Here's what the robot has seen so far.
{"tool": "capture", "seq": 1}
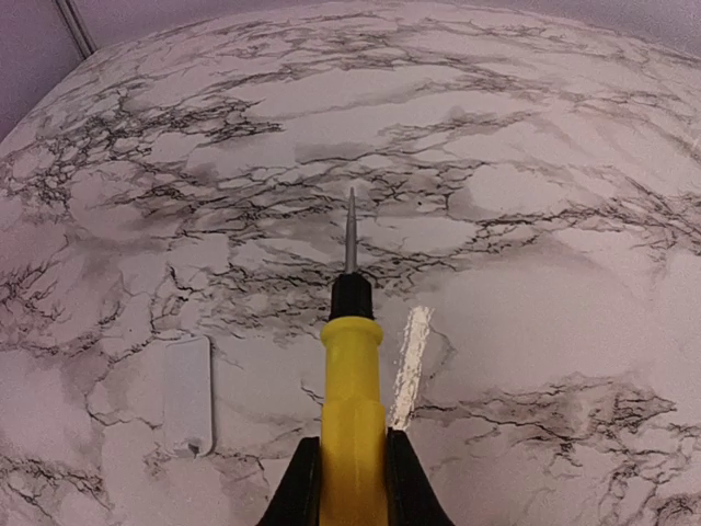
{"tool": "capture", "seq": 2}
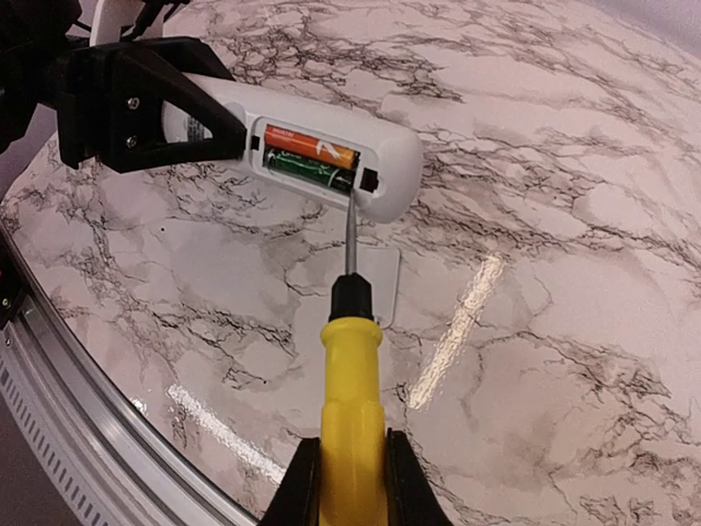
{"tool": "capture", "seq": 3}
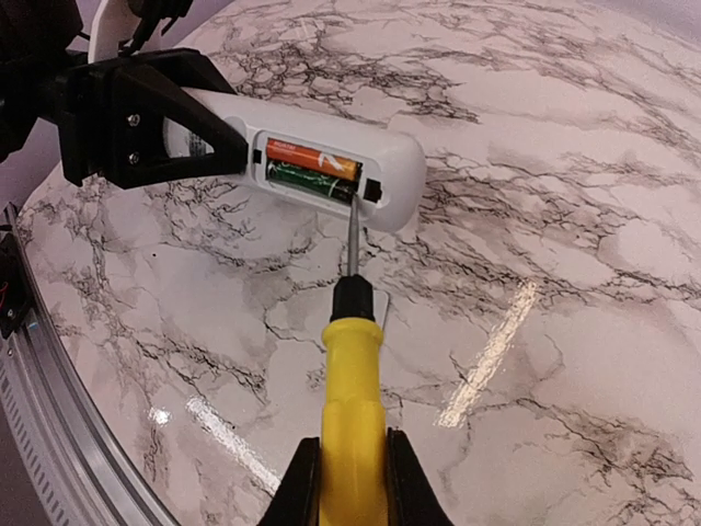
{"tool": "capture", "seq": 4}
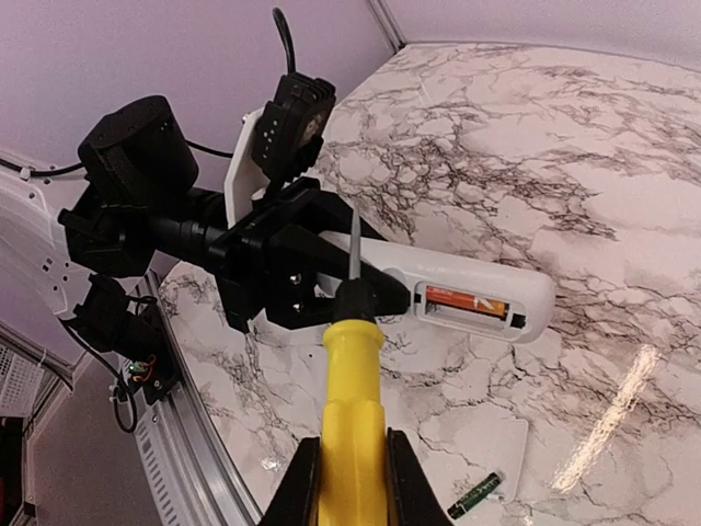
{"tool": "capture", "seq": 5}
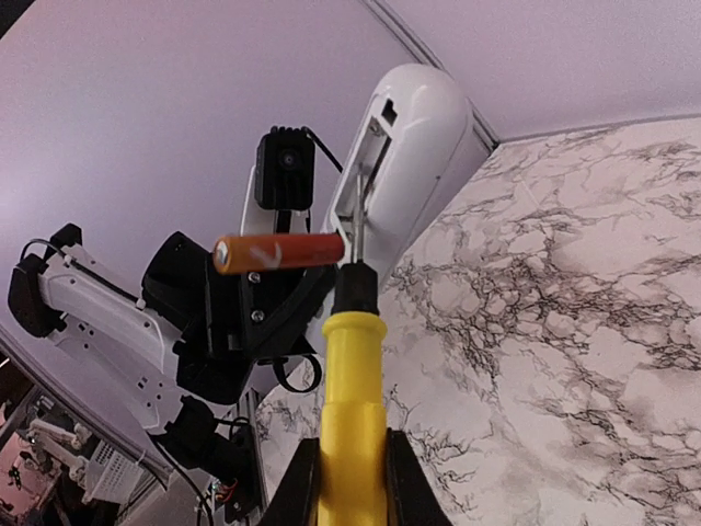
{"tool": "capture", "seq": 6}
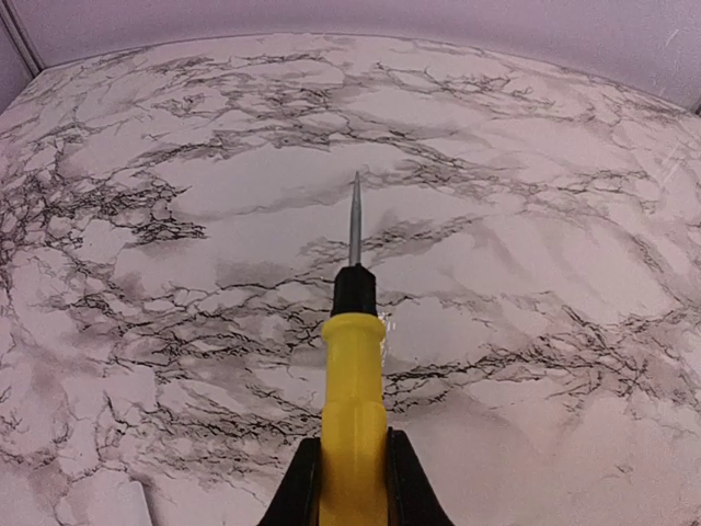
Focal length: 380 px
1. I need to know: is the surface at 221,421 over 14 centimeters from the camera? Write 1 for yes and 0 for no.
1
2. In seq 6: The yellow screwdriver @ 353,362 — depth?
9.9 centimeters from the camera.
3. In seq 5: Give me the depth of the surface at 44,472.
I'd say 219.2 centimeters.
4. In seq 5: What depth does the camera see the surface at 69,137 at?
Estimated at 54.7 centimeters.
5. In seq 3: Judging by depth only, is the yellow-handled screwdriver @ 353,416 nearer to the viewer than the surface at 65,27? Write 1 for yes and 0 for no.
1
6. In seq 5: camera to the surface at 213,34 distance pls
The camera is 60.2 centimeters from the surface at 213,34.
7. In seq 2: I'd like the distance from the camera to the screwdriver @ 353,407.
I'd estimate 9.0 centimeters.
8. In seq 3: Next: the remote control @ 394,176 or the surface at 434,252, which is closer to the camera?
The remote control @ 394,176 sits closer.
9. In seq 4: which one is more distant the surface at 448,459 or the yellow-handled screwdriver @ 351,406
The surface at 448,459 is more distant.
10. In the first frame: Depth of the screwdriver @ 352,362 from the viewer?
The depth is 9.9 centimeters.
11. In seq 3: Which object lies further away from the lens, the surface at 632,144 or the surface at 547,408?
That's the surface at 632,144.
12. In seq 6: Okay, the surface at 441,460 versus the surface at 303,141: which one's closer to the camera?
The surface at 441,460 is in front.
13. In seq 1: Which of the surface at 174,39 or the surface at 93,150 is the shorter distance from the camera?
The nearer one is the surface at 93,150.
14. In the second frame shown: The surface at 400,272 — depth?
Looks like 26.6 centimeters.
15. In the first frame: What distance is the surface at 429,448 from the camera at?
Its depth is about 13.9 centimeters.
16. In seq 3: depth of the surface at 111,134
The surface at 111,134 sits about 16.2 centimeters away.
